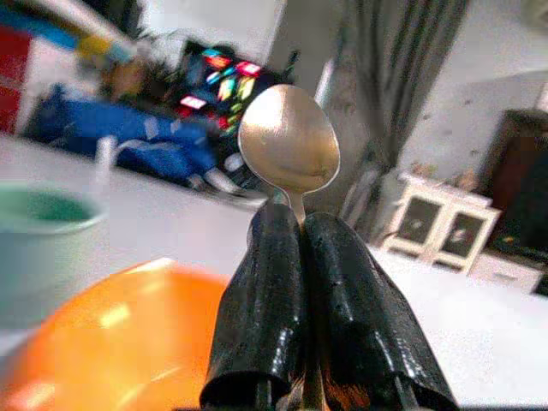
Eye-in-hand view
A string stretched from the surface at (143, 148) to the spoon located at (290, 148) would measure 69.3 centimeters.
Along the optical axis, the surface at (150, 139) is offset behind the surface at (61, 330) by 60.8 centimeters.
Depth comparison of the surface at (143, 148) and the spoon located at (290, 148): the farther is the surface at (143, 148).
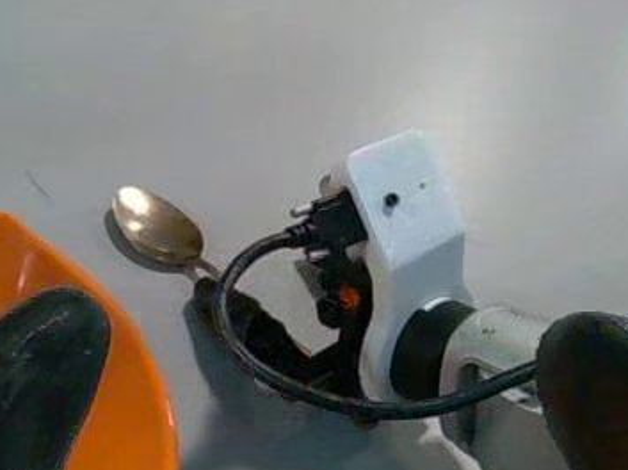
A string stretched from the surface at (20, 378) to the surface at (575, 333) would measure 7.0 centimeters.
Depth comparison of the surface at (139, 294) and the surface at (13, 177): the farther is the surface at (13, 177).
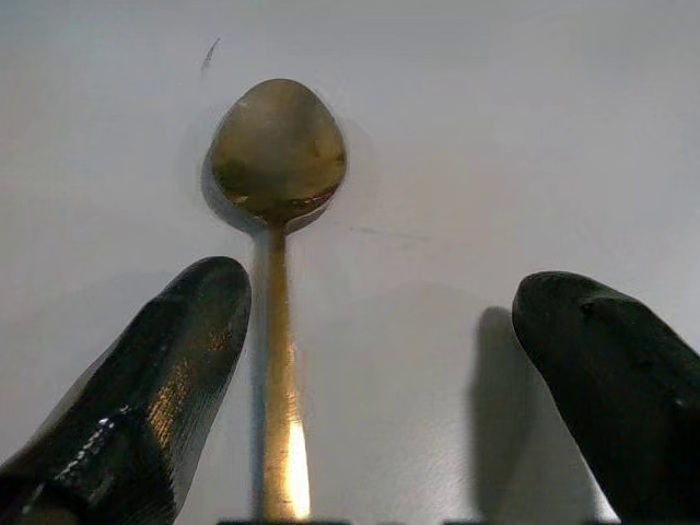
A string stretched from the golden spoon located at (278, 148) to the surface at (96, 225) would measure 5.2 centimeters.
